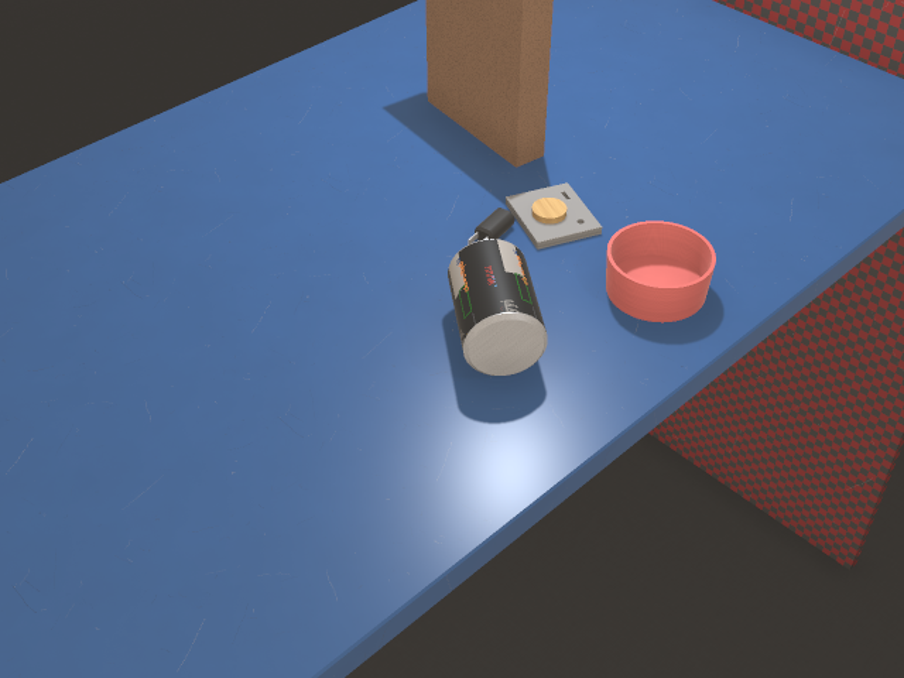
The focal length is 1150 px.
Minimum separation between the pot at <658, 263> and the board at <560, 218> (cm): 4.9
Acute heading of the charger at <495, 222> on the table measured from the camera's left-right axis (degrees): 55
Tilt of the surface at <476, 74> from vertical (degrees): 0
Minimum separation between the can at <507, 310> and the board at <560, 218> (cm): 7.5
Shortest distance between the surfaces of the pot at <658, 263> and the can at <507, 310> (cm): 7.6
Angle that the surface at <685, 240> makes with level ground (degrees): 86
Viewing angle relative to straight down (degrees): 47
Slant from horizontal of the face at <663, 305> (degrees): 86
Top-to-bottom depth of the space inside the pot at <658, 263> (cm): 3.8
